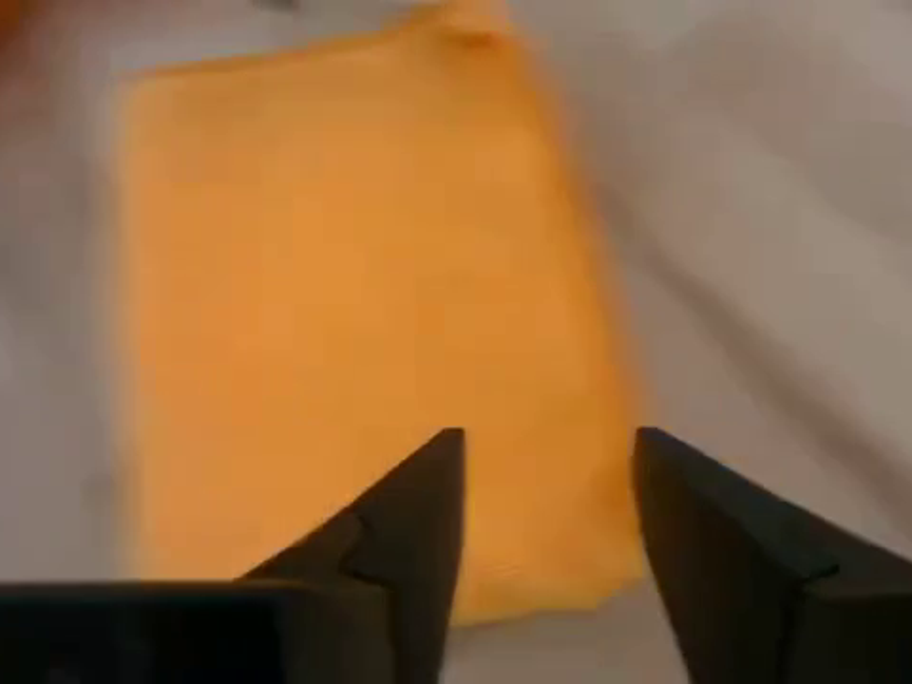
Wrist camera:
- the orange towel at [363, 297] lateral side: left
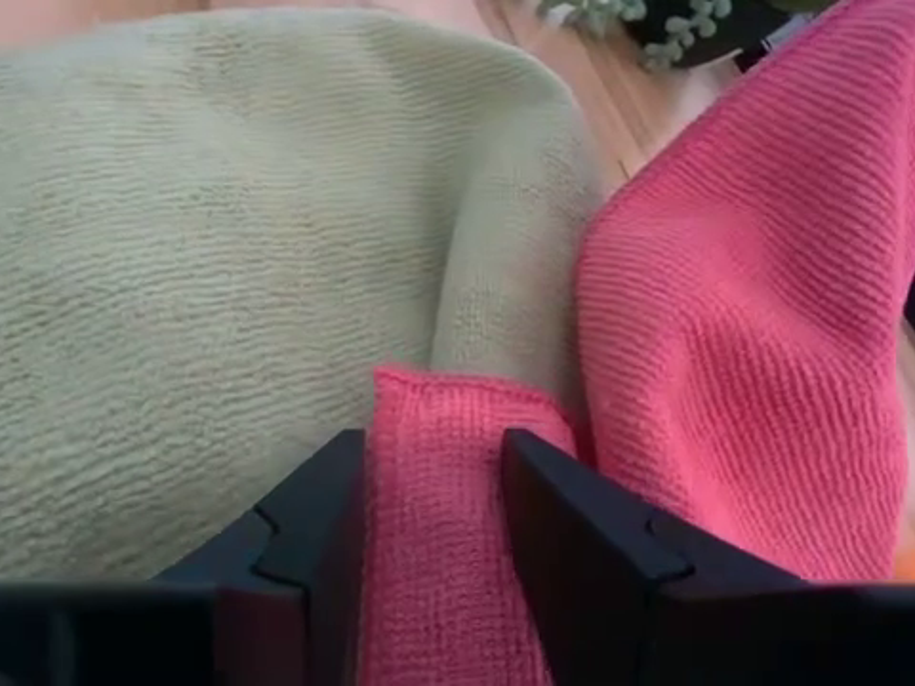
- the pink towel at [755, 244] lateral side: right
